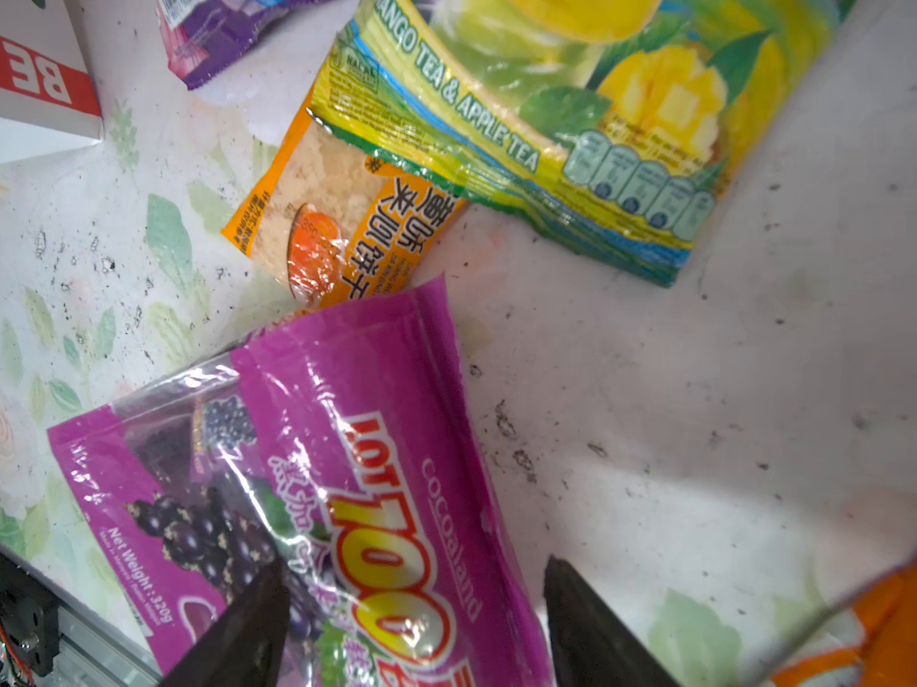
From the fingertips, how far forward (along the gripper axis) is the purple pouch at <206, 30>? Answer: ~13.5 centimeters
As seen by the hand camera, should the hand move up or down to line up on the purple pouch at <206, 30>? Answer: up
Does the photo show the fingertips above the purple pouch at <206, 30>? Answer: no
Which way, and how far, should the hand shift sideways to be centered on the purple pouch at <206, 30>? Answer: 8.2 centimeters to the left
